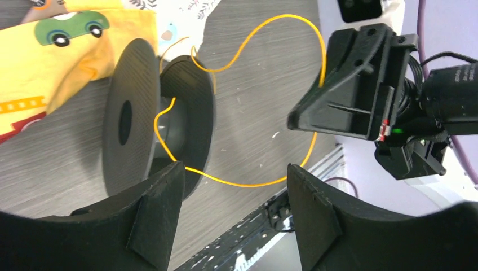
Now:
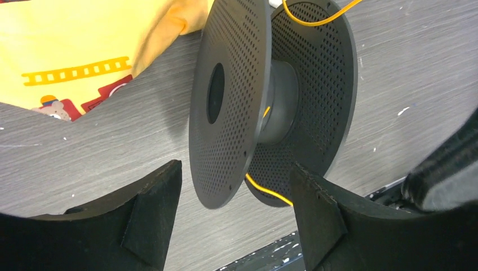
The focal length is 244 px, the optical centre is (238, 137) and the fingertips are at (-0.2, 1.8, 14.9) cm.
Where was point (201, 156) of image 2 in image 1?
[115, 174]
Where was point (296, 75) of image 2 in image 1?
[185, 108]
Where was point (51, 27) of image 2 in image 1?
out of view
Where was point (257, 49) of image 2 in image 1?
[152, 91]
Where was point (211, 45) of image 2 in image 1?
[120, 87]
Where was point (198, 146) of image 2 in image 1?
[111, 167]
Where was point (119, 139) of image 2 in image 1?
[28, 173]
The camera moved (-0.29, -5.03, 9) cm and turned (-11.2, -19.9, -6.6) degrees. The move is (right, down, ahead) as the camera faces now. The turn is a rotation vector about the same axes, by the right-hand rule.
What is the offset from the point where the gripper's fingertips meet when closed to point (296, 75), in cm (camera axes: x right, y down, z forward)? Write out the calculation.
Same point in image 1: (185, 108)
Lens distortion: small
Corrected for the turn = (185, 108) rotated by (11.2, 19.9, 6.6) degrees = (277, 57)
Parallax in x = 277 - 296 = -19 px
Pixels from centre = 277 - 238 = 39 px
Depth = (focal length * move right - pixels from centre * move ahead) / parallax = (244 * (-0.29) - 39 * 9) / (-19) = (-70.76 - 351) / (-19) = -421.76 / (-19) = 22.2 cm
Right of the camera = (x - centre x) * depth / focal length = (296 - 238) * 22.2 / 244 = 5.3 cm
Down from the camera = (y - centre y) * depth / focal length = (75 - 137) * 22.2 / 244 = -5.6 cm
Offset = (right, down, depth) - fingertips = (5.3, -5.6, 22.2) - (-0.2, 1.8, 14.9) = (5.5, -7.4, 7.3) cm
Between the fingers? no
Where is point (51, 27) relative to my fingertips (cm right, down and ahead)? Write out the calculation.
Same point in image 1: out of view, so can't triangulate
Depth ≈ 22.9 cm
Right of the camera ≈ -17.8 cm
Down from the camera ≈ -10.4 cm
Offset = (right, down, depth) - fingertips = (-17.8, -10.4, 22.9) - (-0.2, 1.8, 14.9) = (-17.6, -12.2, 8.0) cm
Between the fingers? no
